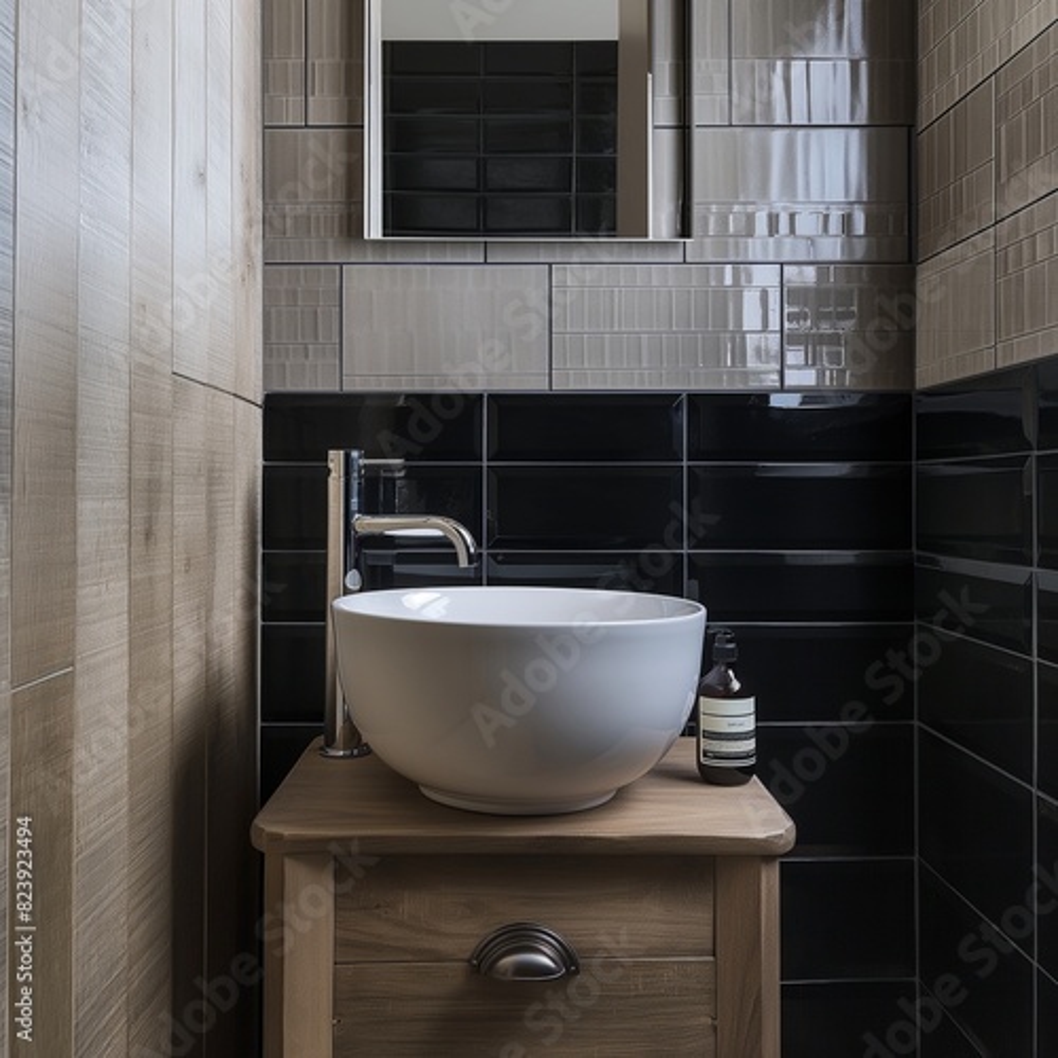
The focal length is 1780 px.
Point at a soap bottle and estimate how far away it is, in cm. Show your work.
Pixel: (724, 720)
Opposite edges: (722, 629), (728, 786)
Apparent size = sqrt((728 - 722)^2 + (786 - 629)^2) = 157 px
Actual size: about 16.6 cm
Depth = focal length * actual size / apparent size = 1780 * 16.6 / 157 = 188.2 cm
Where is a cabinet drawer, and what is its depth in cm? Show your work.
Pixel: (525, 894)
Opposite edges: (335, 910), (712, 902)
Apparent size = sqrt((712 - 335)^2 + (910 - 902)^2) = 377 px
Actual size: about 36.7 cm
Depth = focal length * actual size / apparent size = 1780 * 36.7 / 377 = 173.3 cm
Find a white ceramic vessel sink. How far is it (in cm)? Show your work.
Pixel: (517, 690)
Opposite edges: (343, 686), (690, 695)
Apparent size = sqrt((690 - 343)^2 + (695 - 686)^2) = 347 px
Actual size: about 32.9 cm
Depth = focal length * actual size / apparent size = 1780 * 32.9 / 347 = 168.8 cm
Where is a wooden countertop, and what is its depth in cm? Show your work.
Pixel: (443, 828)
Opposite edges: (261, 811), (790, 819)
Apparent size = sqrt((790 - 261)^2 + (819 - 811)^2) = 529 px
Actual size: about 52.1 cm
Depth = focal length * actual size / apparent size = 1780 * 52.1 / 529 = 175.3 cm
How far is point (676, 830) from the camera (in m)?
1.72
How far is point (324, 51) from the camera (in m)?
2.16
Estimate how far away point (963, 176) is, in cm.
199.8
